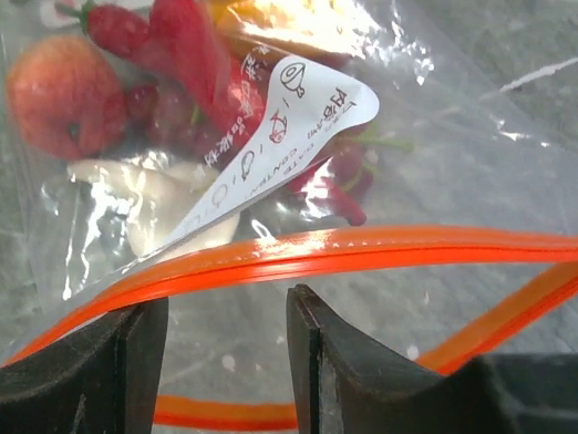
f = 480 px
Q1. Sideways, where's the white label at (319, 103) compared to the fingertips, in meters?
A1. right 0.030 m

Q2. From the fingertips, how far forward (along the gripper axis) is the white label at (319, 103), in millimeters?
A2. about 55 mm

